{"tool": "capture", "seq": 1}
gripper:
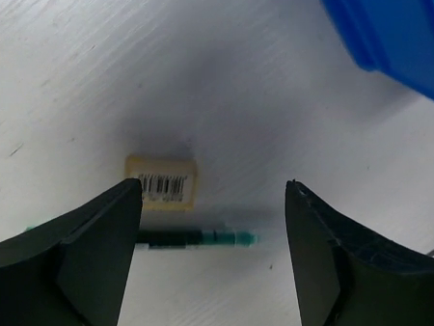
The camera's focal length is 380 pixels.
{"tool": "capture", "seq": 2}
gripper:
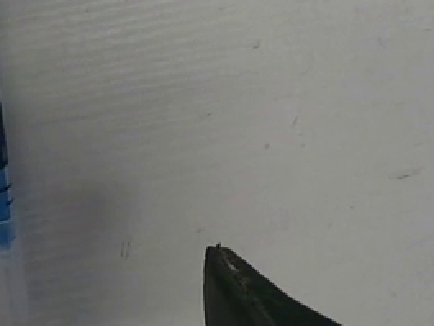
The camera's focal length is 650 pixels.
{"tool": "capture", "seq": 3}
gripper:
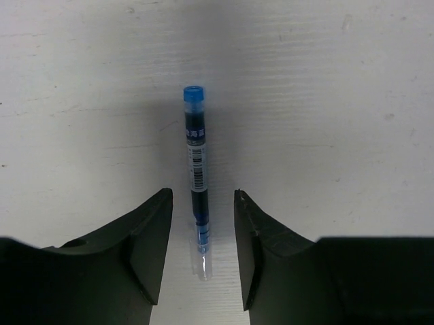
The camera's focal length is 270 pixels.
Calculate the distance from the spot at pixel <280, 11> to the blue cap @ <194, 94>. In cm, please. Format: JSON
{"result_cm": 5.0}
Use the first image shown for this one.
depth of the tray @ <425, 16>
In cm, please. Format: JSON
{"result_cm": 9.2}
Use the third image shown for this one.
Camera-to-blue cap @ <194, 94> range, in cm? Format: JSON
{"result_cm": 12.4}
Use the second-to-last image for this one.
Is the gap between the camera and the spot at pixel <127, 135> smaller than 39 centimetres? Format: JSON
{"result": true}
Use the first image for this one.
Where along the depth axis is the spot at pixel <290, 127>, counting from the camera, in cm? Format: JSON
{"result_cm": 18.0}
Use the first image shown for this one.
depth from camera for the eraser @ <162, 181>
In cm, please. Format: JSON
{"result_cm": 16.8}
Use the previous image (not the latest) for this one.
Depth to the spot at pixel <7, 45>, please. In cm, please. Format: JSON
{"result_cm": 17.3}
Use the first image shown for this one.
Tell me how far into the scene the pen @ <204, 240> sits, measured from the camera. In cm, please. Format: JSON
{"result_cm": 19.5}
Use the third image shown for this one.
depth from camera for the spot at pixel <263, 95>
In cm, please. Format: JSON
{"result_cm": 13.1}
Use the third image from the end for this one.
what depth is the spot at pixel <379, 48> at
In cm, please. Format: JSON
{"result_cm": 14.2}
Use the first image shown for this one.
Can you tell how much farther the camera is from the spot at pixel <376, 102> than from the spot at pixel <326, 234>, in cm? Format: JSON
{"result_cm": 9.1}
